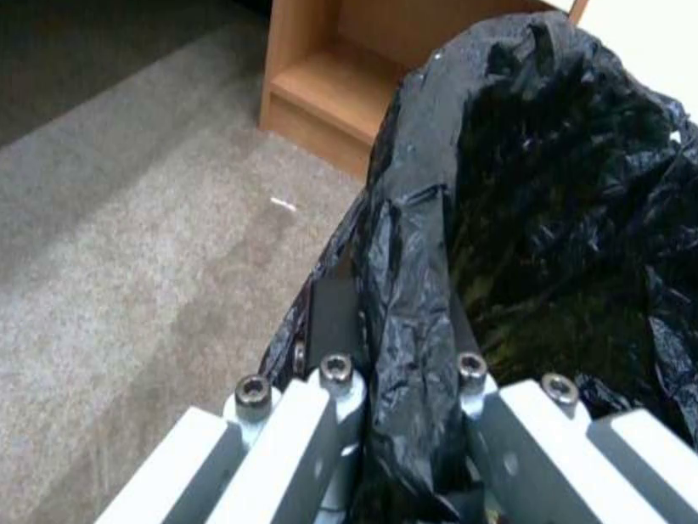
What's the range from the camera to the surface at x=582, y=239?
20.7 cm
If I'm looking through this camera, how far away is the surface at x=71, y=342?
39.2 cm
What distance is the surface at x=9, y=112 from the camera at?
56.1 cm
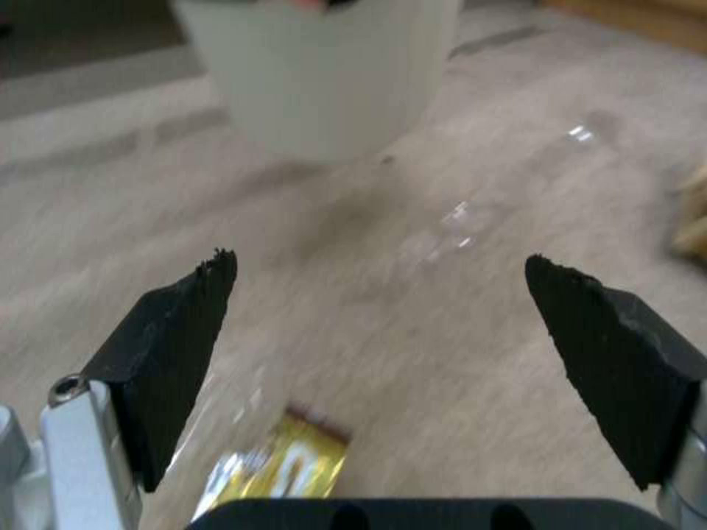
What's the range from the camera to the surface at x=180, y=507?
24.6 cm
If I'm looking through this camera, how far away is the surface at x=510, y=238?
42.9 cm
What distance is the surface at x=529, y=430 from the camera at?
28.0 cm
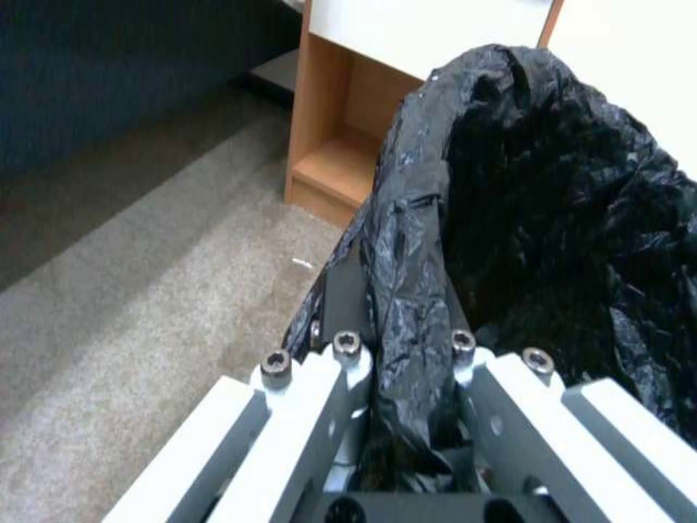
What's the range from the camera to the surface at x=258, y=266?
64.6 cm
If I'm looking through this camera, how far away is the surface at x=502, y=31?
53.0 cm
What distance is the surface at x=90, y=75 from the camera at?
39.5 cm
